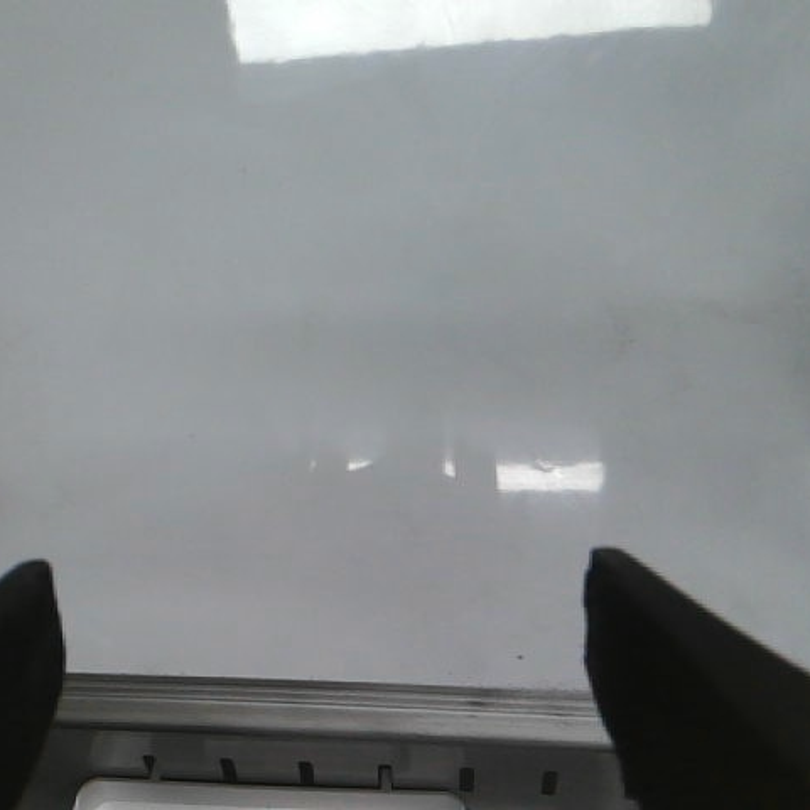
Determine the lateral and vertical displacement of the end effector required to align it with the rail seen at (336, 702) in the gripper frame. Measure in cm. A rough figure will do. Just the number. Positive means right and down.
(1, 15)
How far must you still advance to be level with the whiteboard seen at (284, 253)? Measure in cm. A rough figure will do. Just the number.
21
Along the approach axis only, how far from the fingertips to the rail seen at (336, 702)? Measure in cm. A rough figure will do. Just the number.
15
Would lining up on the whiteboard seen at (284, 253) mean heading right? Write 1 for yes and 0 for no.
0
